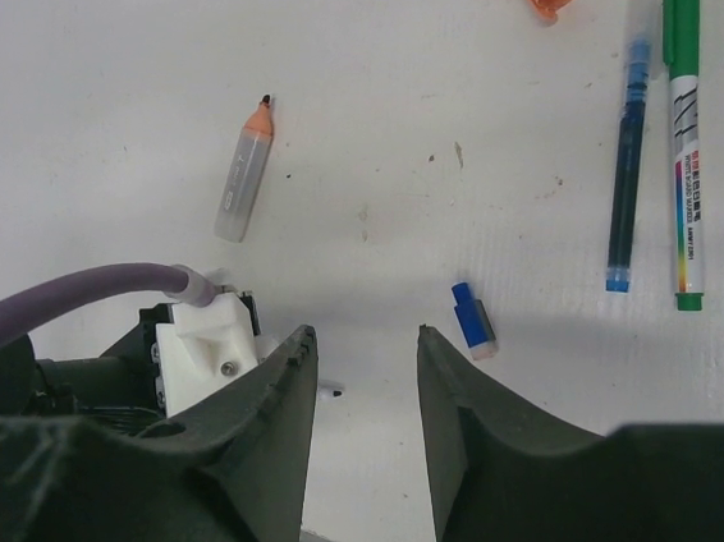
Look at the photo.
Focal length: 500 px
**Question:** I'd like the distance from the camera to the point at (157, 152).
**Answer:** 42.0 cm

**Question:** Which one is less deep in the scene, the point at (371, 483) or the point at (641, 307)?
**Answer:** The point at (641, 307)

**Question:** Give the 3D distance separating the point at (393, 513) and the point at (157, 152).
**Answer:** 33.4 cm

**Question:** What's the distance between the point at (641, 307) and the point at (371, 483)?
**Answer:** 17.6 cm

